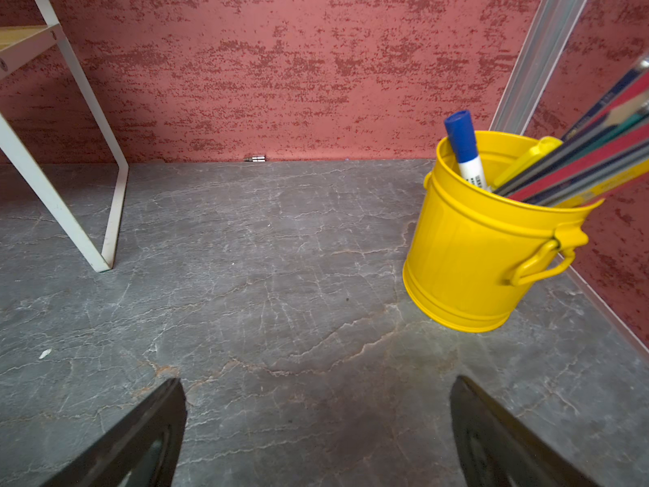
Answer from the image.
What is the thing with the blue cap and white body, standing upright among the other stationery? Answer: A marker pen
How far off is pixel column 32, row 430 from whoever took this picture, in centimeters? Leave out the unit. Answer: 16.6
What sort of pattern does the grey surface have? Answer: It has a stone-like pattern with thin, irregular pale and brownish veins running across it.
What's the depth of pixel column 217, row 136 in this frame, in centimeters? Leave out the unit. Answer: 42.4
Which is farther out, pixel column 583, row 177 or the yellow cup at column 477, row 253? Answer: yellow cup at column 477, row 253
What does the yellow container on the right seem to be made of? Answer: It looks like painted metal.
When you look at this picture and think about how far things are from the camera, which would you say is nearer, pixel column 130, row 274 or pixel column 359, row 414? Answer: pixel column 359, row 414
